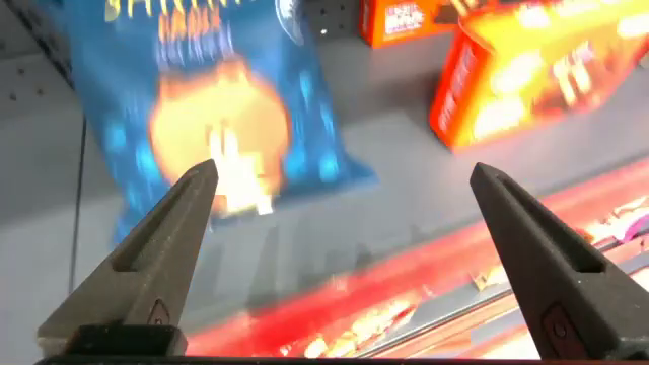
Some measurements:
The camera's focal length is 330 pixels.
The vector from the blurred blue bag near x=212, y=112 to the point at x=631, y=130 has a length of 37.6 cm.
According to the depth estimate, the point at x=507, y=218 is 9.9 cm from the camera.
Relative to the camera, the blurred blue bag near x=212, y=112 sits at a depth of 22.3 cm.
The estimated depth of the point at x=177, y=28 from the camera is 21.5 cm.
